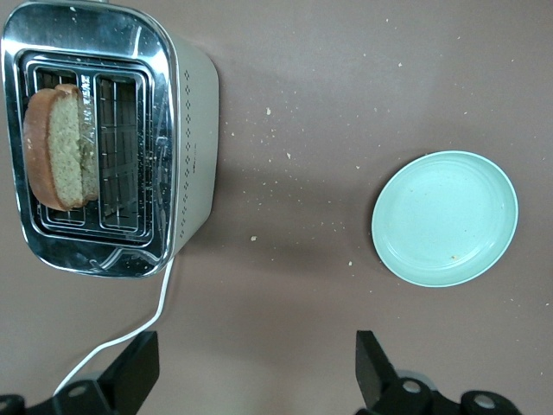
Which is closer to the camera if you compare the spot at <444, 35> and the toaster near <192, 147>? Answer "unknown" if you can't see it.
=> That would be the toaster near <192, 147>.
Is the spot at <164, 210> further away from the camera than the pale green plate? Answer "unknown" if you can't see it.
=> nope
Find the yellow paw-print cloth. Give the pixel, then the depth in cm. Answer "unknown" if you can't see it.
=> unknown
how far away is the spot at <532, 316> from the camera in this shot
=> 52.0 cm, roughly.
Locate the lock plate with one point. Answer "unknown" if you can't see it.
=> unknown
